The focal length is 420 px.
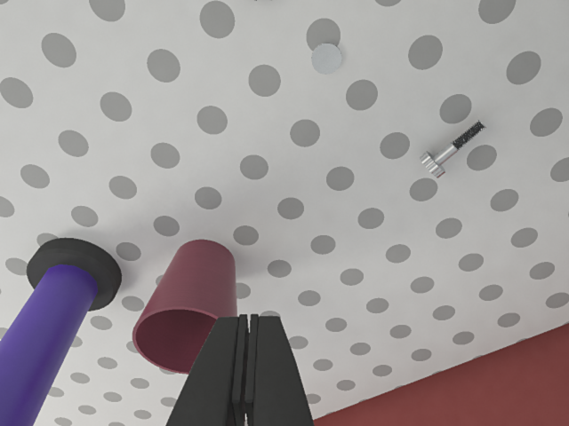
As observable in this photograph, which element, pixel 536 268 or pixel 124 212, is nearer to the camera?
pixel 124 212

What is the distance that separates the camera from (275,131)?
14.05 inches

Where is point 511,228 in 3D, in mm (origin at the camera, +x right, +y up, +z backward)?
(222, -15, -414)

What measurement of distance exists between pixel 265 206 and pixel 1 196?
0.247m

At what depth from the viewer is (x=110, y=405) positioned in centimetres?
60.0

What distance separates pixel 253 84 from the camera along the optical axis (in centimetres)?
33.4

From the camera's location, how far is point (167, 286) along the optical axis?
0.362 m

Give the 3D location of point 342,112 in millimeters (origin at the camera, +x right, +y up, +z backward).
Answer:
(48, 83, -347)

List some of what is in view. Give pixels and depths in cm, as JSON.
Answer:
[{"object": "bolt", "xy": [449, 151], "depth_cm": 34.8}, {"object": "cup", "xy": [187, 288], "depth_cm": 35.4}, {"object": "coin", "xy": [326, 58], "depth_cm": 32.0}]

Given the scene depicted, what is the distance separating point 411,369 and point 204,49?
456 millimetres

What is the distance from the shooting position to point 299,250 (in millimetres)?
432

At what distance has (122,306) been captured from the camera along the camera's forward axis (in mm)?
482

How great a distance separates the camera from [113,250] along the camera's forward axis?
434 mm

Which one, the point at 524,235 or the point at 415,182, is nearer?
the point at 415,182

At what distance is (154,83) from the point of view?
0.334 m

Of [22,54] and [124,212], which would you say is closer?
[22,54]

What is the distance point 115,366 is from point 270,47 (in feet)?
1.474

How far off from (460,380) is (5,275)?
554mm
